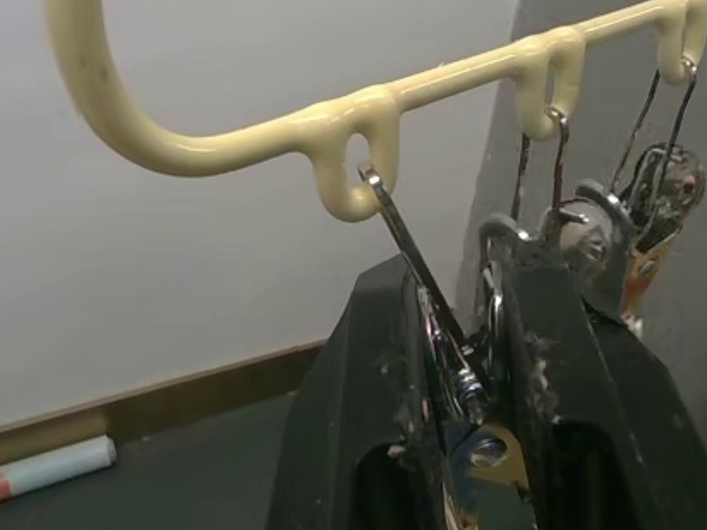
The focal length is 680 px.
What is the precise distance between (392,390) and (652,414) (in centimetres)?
2.7

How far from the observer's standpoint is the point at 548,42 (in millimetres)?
129

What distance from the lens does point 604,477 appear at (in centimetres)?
6.2

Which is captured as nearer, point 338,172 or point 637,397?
point 637,397

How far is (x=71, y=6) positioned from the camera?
3.20 inches

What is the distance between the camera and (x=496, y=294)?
0.092 meters

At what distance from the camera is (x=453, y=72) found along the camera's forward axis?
112mm

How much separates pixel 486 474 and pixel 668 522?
40mm

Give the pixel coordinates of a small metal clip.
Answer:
[459,362]

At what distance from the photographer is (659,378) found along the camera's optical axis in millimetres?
74

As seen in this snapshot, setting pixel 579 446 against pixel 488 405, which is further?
pixel 488 405

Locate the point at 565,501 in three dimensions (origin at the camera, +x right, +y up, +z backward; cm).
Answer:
(2.1, -2.3, -6.5)

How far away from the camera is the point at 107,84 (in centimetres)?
9.0

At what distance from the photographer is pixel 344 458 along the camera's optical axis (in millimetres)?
67

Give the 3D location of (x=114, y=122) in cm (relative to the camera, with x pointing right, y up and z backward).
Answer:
(-3.2, 1.9, -9.3)
